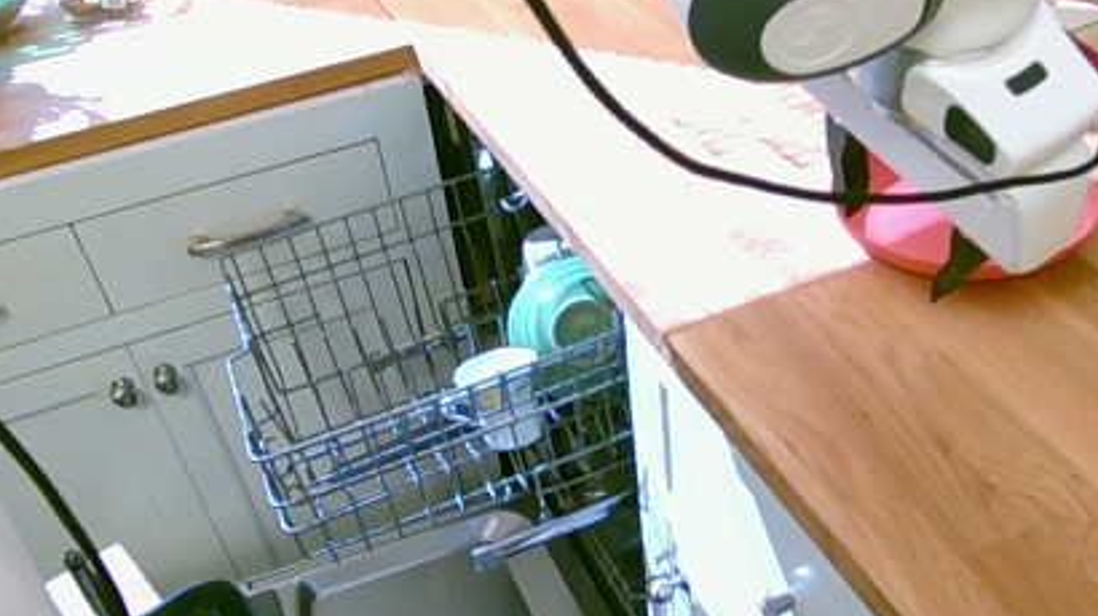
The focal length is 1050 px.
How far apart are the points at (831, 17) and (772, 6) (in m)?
0.028
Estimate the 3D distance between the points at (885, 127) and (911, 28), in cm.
14.8
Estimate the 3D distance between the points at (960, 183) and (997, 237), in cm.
3.4
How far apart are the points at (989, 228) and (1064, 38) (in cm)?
10.2
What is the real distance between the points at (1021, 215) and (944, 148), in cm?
6.2
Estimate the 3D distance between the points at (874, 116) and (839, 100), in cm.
3.1
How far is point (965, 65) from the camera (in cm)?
48.9
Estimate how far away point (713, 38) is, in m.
0.438
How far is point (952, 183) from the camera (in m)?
0.562
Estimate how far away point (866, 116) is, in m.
0.599
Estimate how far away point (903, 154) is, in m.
0.587
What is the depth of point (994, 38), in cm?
48.0
